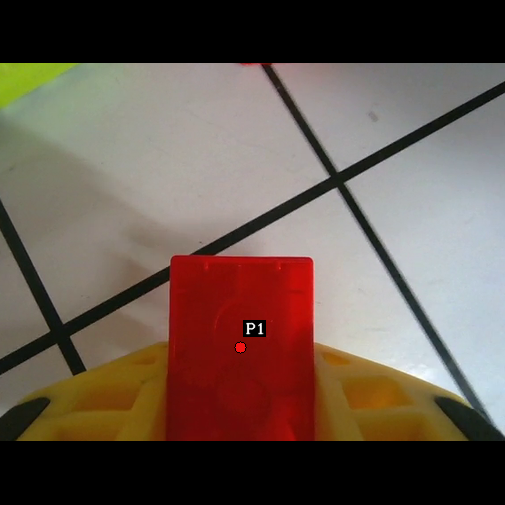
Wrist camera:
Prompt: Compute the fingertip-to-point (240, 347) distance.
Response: approx. 0.051 m

